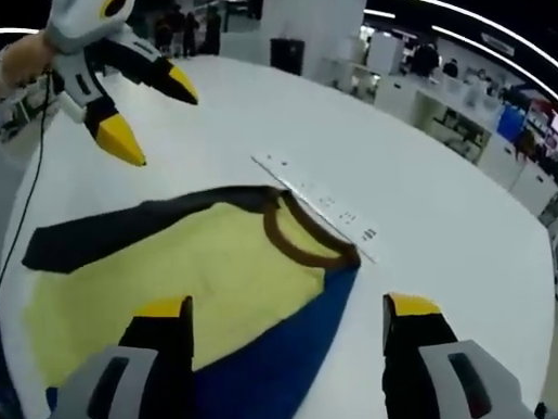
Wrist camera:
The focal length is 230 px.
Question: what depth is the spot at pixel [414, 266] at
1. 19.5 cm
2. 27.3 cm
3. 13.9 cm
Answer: 2. 27.3 cm

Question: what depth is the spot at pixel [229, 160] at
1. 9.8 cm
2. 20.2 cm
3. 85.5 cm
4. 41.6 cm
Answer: 4. 41.6 cm

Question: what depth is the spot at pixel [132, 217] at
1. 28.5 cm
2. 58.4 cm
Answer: 1. 28.5 cm

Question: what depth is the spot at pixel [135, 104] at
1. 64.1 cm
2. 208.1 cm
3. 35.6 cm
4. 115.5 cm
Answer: 1. 64.1 cm

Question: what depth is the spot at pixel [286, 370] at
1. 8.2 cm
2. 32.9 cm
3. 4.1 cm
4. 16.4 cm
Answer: 4. 16.4 cm

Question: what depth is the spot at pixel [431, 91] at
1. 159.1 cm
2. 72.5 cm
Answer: 1. 159.1 cm

